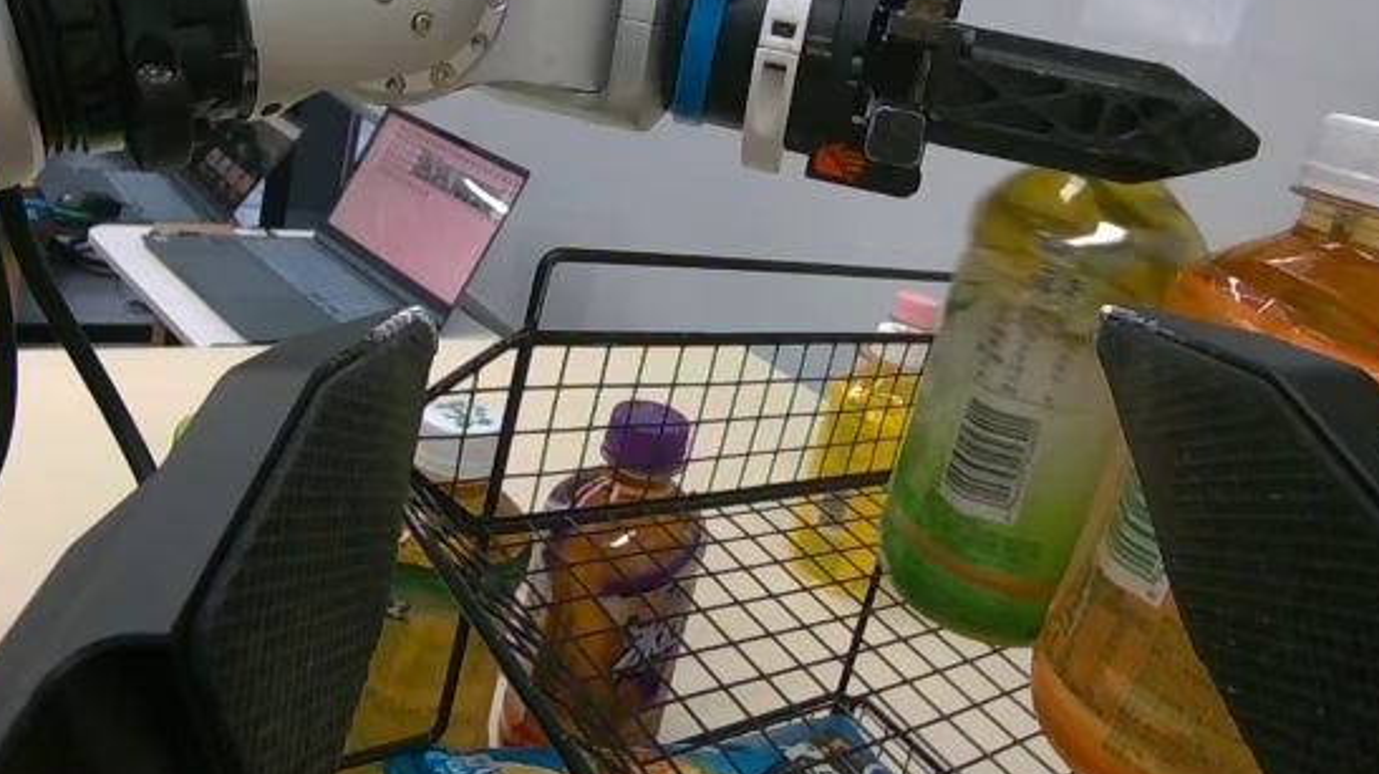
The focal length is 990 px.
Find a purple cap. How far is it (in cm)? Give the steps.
Position in the image: (649, 432)
Opposite edges: (606, 436), (689, 436)
Apparent size = 689 - 606 = 83 px
Physical size: about 3.0 cm
Depth = focal length * physical size / apparent size = 990 * 3.0 / 83 = 35.8 cm
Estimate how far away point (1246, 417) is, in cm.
7.7
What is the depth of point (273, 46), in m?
0.21
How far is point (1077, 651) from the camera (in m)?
0.22
